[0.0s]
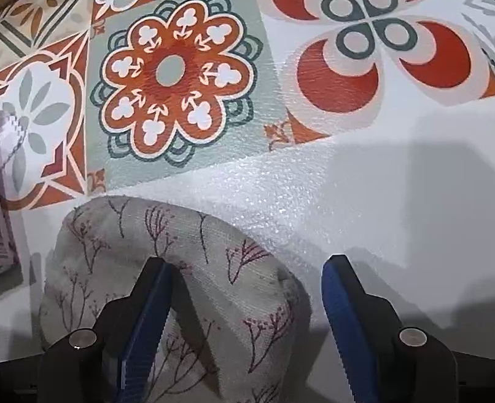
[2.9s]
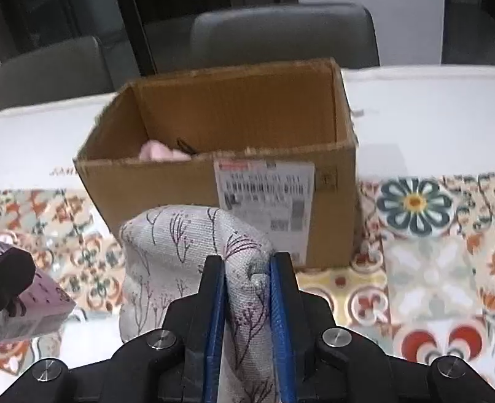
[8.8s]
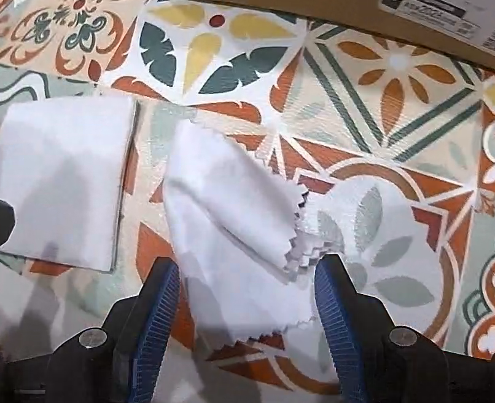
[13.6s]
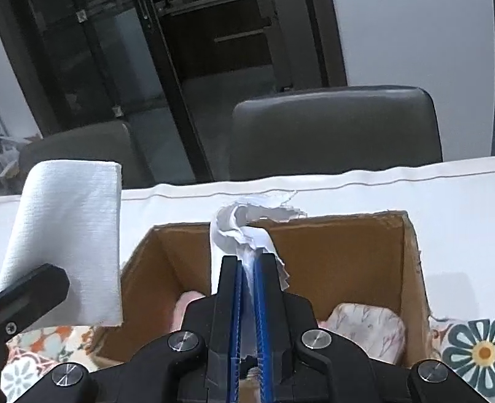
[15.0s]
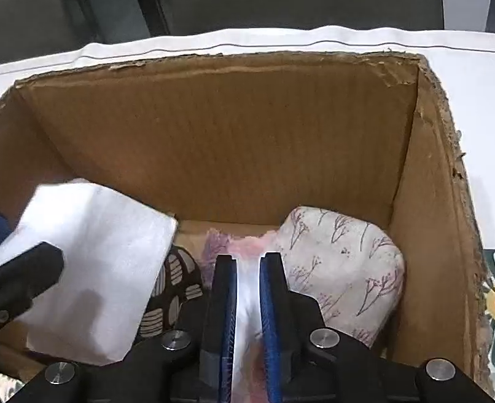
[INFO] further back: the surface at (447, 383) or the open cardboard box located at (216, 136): The open cardboard box located at (216, 136).
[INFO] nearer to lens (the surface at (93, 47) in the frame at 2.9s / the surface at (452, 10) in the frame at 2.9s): The surface at (93, 47) in the frame at 2.9s.
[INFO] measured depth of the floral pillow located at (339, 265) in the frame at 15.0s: 19.4 cm.
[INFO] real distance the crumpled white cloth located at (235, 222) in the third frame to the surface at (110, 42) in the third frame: 11.8 cm.
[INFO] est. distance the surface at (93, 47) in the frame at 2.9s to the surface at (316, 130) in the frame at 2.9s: 59.0 cm.
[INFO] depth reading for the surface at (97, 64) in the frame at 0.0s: 16.9 cm.
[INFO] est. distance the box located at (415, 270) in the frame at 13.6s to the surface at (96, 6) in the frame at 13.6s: 168.2 cm.
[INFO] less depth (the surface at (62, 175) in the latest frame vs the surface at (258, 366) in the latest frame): The surface at (258, 366) in the latest frame.
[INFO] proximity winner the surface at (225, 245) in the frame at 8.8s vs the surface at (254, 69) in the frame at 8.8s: The surface at (225, 245) in the frame at 8.8s.
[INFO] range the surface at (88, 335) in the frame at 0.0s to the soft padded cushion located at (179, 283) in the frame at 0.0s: 4.0 cm.
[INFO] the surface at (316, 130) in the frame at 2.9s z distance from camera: 40.7 cm.
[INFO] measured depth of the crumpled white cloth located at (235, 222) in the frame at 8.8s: 13.2 cm.
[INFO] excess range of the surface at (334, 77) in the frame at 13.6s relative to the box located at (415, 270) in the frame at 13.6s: 107.2 cm.
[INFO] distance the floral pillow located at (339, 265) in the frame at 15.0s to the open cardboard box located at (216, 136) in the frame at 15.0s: 9.5 cm.
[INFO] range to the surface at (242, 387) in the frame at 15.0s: 13.0 cm.
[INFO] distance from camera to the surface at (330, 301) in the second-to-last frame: 35.9 cm.
